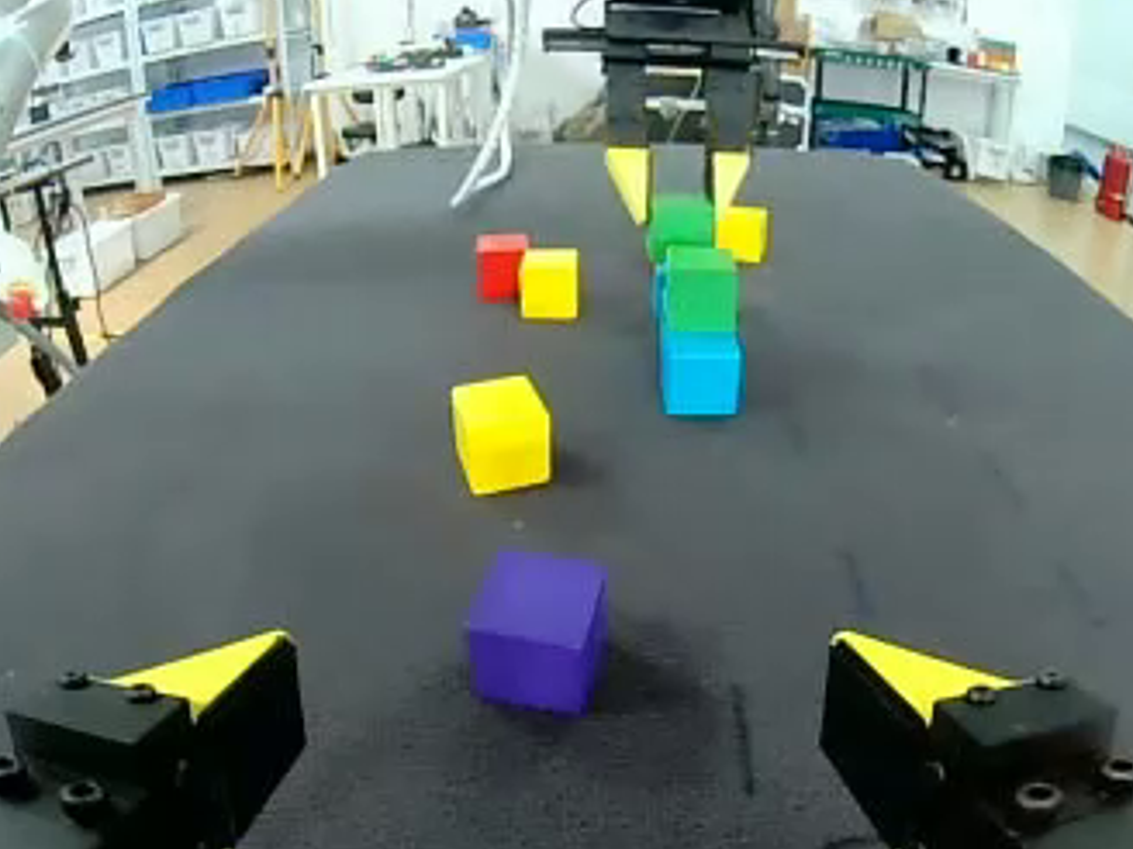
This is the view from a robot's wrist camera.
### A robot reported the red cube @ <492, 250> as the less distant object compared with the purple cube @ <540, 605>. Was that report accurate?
no

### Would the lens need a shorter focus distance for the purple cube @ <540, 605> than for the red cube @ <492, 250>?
yes

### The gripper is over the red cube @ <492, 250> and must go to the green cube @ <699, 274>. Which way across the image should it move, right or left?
right

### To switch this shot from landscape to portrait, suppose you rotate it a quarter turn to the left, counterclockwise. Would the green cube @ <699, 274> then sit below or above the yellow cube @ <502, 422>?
above

